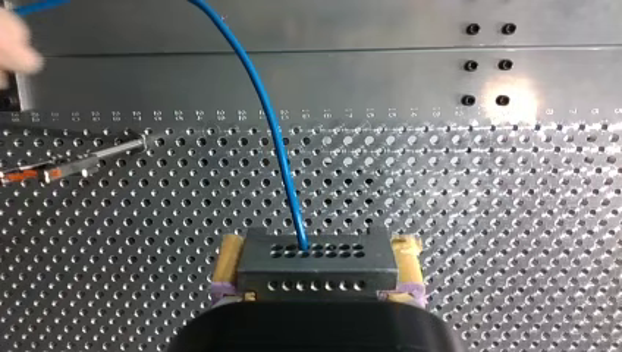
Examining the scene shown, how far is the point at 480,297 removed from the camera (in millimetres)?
444

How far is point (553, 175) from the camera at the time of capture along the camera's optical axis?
16.21 inches

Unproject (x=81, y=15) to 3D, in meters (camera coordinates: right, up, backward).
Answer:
(-0.209, 0.156, -0.399)

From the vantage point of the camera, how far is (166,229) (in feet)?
1.455

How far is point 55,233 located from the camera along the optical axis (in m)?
0.451

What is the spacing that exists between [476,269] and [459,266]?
0.053ft

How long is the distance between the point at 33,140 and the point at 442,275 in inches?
16.58

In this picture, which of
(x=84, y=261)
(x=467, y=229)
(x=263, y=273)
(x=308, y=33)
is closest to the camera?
(x=263, y=273)

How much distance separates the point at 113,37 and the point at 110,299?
263mm

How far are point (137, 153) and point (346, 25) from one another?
9.07 inches

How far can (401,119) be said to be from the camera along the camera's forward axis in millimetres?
407

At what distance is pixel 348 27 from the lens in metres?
0.390

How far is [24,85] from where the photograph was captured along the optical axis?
16.40 inches

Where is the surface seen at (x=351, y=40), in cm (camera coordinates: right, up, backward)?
(3.4, 13.1, -39.3)

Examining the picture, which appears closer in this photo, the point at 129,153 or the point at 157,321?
the point at 129,153

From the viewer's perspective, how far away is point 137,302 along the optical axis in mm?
464

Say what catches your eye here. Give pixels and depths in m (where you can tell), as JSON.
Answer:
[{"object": "blue cable", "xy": [267, 116]}, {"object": "small grey connector block", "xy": [316, 263], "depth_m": 0.111}]

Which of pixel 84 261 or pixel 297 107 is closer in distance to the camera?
pixel 297 107
